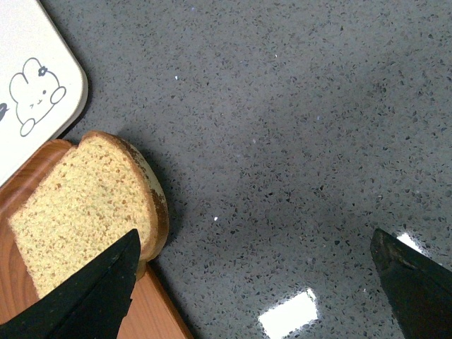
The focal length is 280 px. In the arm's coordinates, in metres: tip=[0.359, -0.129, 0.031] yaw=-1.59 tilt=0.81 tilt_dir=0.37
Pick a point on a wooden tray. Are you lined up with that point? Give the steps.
Wooden tray: pixel (152, 318)
Going straight down, the gripper lands at: (288, 235)
Error right in the picture ≈ -0.099 m
Error up in the picture ≈ -0.062 m
Picture right, in the arm's axes = (cos(yaw), sin(yaw)) = (cos(-1.59), sin(-1.59)) = (-0.019, -1.000)
Picture up, in the arm's axes = (-sin(yaw), cos(yaw)) = (1.000, -0.019)
Move = error right × picture right + error up × picture up = -0.099 × (-0.019, -1.000) + (-0.062) × (1.000, -0.019) = (-0.060, 0.100) m
Goal = tip + move = (0.359, -0.129) + (-0.060, 0.100) = (0.299, -0.029) m
Distance to move = √((-0.060)² + 0.100²) = 0.117 m
Lined up (within 0.02 m)? 0.117 ≥ 0.02, so no
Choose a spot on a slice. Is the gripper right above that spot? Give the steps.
Slice: pixel (102, 192)
Going straight down, the gripper lands at: (288, 235)
Error right in the picture ≈ -0.120 m
Error up in the picture ≈ 0.026 m
Picture right, in the arm's axes = (cos(yaw), sin(yaw)) = (cos(-1.59), sin(-1.59)) = (-0.019, -1.000)
Picture up, in the arm's axes = (-sin(yaw), cos(yaw)) = (1.000, -0.019)
Move = error right × picture right + error up × picture up = -0.120 × (-0.019, -1.000) + 0.026 × (1.000, -0.019) = (0.028, 0.120) m
Goal = tip + move = (0.359, -0.129) + (0.028, 0.120) = (0.387, -0.009) m
Distance to move = √(0.028² + 0.120²) = 0.123 m
Lined up (within 0.02 m)? 0.123 ≥ 0.02, so no
